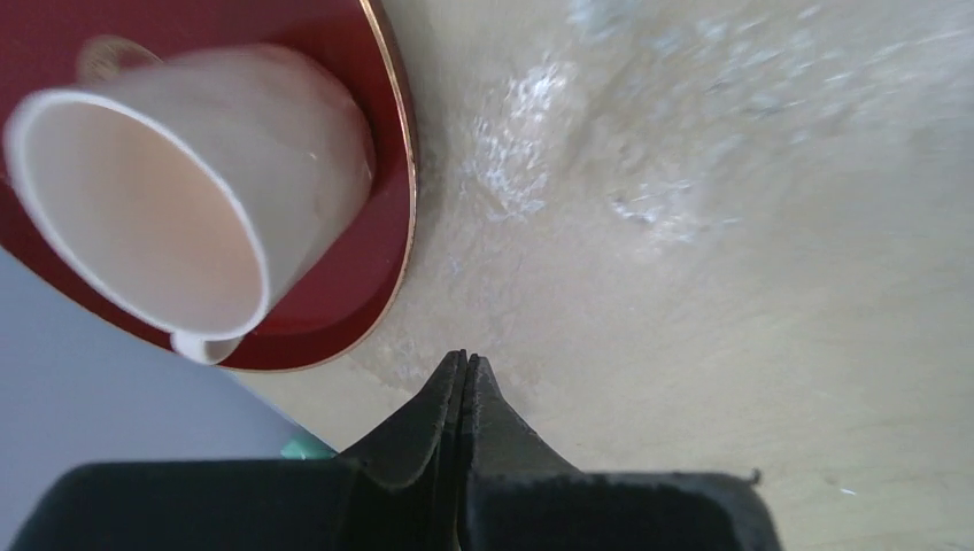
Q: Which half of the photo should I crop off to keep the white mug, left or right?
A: right
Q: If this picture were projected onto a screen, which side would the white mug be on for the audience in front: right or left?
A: left
